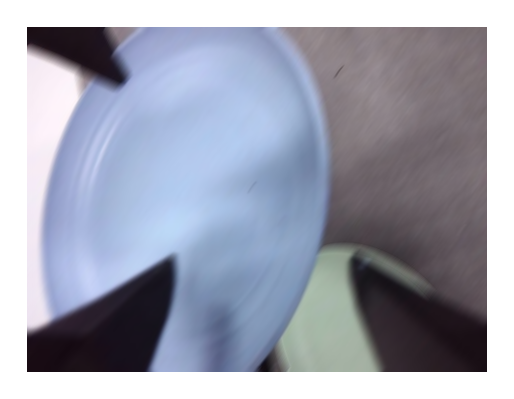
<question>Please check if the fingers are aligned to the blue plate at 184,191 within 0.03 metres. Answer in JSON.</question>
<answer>{"value": false}</answer>
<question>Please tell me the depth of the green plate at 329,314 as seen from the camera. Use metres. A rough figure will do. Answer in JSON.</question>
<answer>{"value_m": 0.36}</answer>
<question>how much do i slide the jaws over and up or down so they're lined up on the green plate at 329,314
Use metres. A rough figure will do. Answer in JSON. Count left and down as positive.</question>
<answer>{"left_m": -0.07, "down_m": 0.17}</answer>
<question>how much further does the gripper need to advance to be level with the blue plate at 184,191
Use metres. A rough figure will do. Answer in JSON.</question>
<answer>{"value_m": 0.04}</answer>
